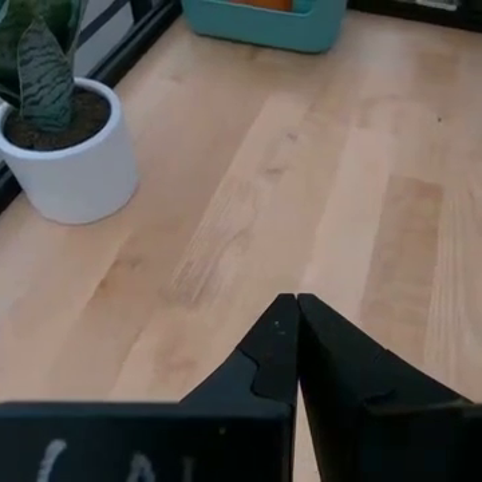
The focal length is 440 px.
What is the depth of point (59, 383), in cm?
28.0
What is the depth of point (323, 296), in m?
0.319
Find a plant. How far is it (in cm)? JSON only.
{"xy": [7, 39], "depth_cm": 24.5}
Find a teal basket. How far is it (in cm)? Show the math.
Location: (301, 31)
Opposite edges: (190, 26), (339, 26)
Span in pixels = 339 - 190 = 149 px
Actual span: about 17.3 cm
Distance = focal length * actual span / span in pixels = 440 * 17.3 / 149 = 51.1 cm
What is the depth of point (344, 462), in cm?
6.6
